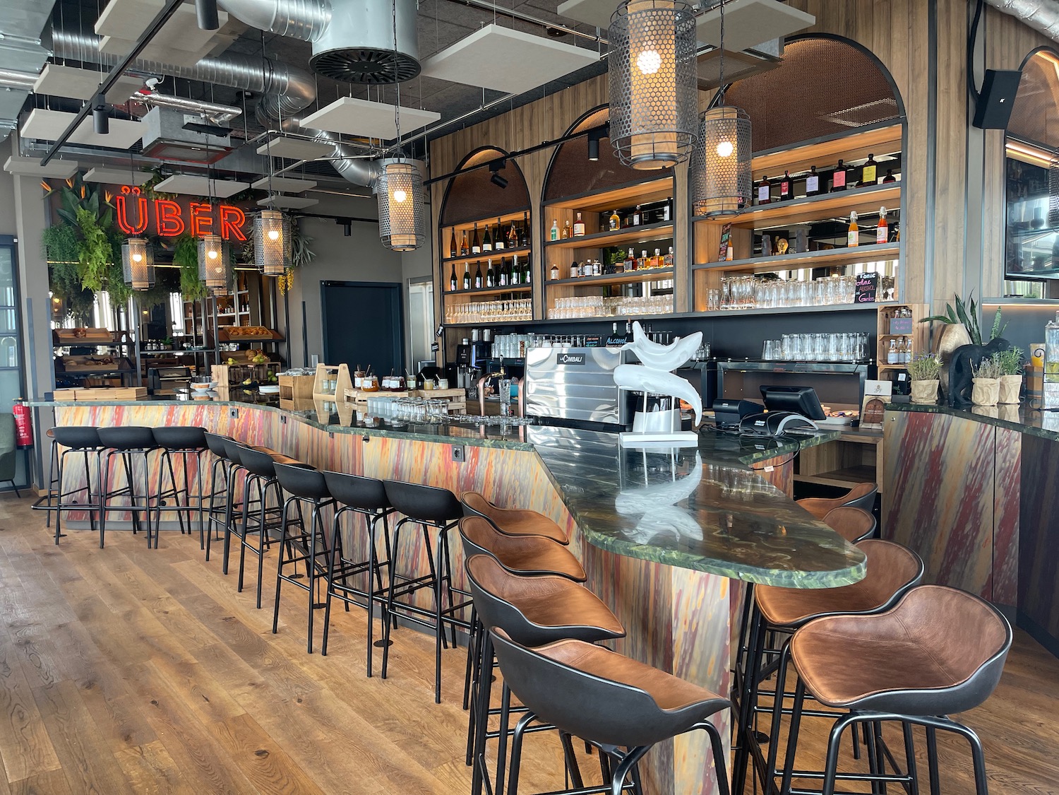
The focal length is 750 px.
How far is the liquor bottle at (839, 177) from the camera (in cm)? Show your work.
Edge pixels: (839, 159), (840, 191)
True span: about 21.2 cm
Apparent span = sqrt((840 - 839)^2 + (191 - 159)^2) = 32 px
Depth = focal length * true span / apparent span = 750 * 21.2 / 32 = 496.9 cm
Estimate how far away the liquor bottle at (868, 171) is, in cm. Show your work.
Edge pixels: (869, 153), (869, 185)
True span: about 21.0 cm
Apparent span = 185 - 153 = 32 px
Depth = focal length * true span / apparent span = 750 * 21.0 / 32 = 492.2 cm
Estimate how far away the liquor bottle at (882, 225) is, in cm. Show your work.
Edge pixels: (882, 206), (882, 243)
True span: about 24.3 cm
Apparent span = 243 - 206 = 37 px
Depth = focal length * true span / apparent span = 750 * 24.3 / 37 = 492.6 cm
